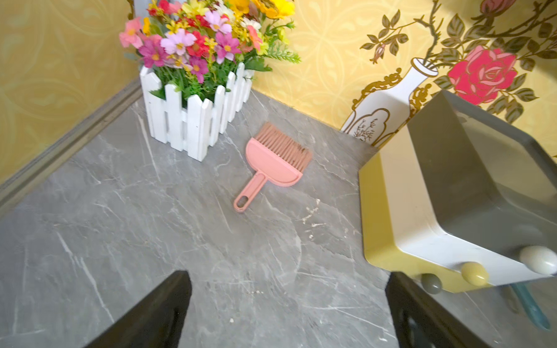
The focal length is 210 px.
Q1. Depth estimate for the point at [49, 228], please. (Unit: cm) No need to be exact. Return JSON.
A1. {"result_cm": 25}

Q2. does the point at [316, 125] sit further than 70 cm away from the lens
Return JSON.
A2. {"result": false}

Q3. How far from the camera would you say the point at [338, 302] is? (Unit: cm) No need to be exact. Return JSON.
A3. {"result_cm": 31}

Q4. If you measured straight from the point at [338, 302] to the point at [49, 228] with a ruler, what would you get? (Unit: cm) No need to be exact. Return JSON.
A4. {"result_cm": 37}

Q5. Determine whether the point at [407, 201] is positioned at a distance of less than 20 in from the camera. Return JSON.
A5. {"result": true}

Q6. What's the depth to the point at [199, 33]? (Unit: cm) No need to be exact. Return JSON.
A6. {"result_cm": 23}

